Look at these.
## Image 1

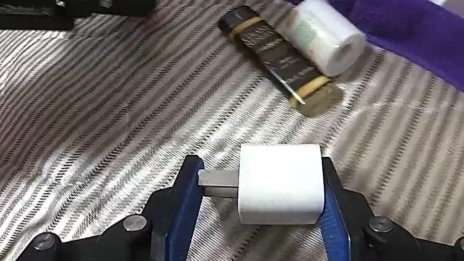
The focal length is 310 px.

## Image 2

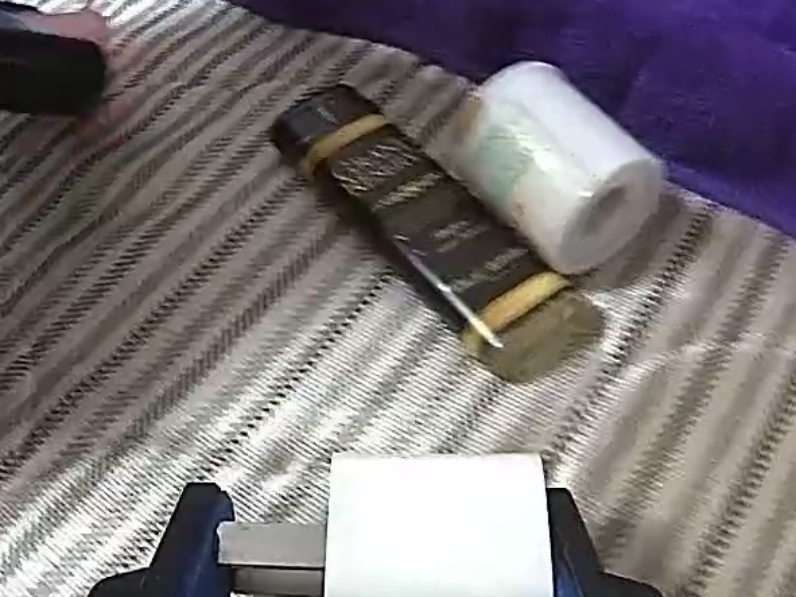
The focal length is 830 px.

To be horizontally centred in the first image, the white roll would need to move left.
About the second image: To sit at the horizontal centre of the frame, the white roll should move left.
